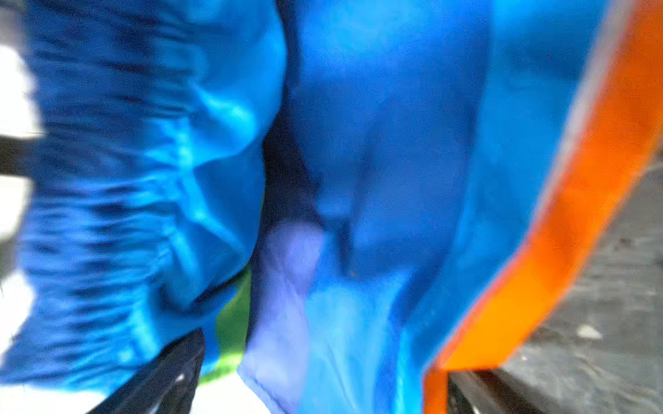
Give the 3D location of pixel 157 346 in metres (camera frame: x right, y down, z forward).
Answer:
(-0.046, 0.038, 0.067)

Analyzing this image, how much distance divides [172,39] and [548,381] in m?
0.140

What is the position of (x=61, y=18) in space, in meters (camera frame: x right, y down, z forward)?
(-0.048, -0.033, 0.043)

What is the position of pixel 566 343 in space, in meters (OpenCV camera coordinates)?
(0.076, 0.039, 0.071)

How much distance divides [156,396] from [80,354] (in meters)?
0.022

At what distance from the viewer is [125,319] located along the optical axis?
0.204ft

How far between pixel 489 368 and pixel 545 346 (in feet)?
0.074

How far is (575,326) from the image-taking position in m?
0.070

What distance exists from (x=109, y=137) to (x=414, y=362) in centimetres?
10.2

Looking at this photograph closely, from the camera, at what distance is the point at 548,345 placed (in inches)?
2.92

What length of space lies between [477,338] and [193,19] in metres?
0.107

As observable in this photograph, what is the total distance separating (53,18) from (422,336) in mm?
114

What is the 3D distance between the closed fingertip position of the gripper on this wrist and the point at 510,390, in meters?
0.062

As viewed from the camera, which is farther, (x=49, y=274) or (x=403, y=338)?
(x=403, y=338)

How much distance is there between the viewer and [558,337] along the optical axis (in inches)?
2.85

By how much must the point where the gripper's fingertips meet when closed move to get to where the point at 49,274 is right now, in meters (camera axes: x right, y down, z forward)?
(-0.059, -0.036, -0.042)

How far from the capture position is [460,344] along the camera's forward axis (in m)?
0.068

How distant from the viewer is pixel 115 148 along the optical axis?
2.03 inches

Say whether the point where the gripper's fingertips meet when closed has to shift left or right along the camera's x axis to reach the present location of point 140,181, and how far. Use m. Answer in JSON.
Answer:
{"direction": "left", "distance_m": 0.042}

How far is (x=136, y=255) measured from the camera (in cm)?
6.1

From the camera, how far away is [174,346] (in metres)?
0.072

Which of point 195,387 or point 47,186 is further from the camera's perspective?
point 195,387

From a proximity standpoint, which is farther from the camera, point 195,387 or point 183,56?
point 195,387

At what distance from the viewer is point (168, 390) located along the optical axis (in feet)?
0.232
